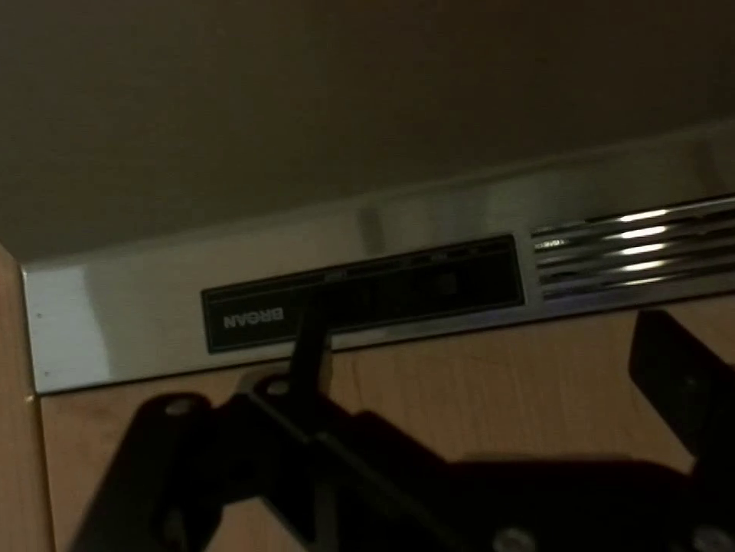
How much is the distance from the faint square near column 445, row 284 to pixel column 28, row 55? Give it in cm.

16.4

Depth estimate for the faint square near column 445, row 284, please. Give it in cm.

23.5

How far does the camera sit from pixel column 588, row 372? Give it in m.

0.223

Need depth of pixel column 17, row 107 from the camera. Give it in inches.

7.4

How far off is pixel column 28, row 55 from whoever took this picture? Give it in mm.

170

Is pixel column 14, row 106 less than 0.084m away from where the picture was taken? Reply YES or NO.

NO.

